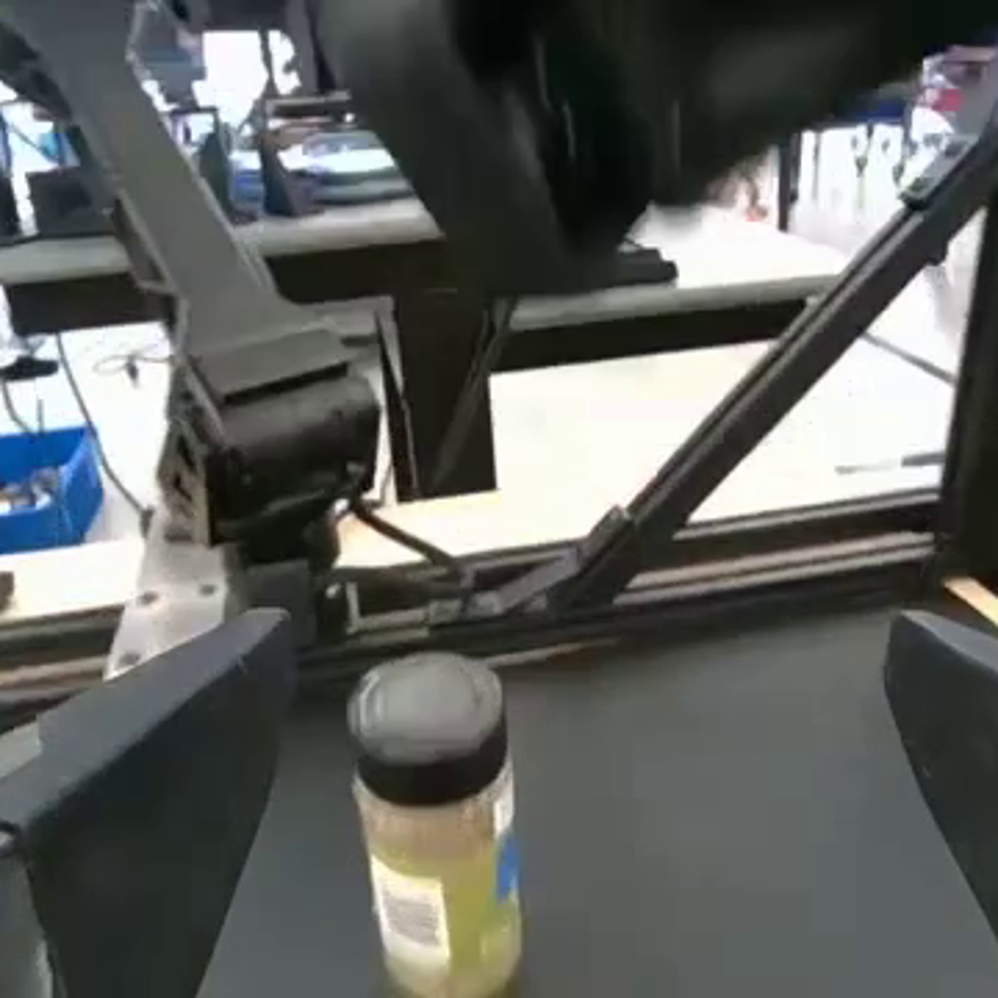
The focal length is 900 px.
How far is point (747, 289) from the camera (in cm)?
77.5
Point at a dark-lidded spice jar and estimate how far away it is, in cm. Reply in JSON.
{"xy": [433, 816], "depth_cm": 24.1}
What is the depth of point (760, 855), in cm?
32.5
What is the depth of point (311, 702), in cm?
41.0
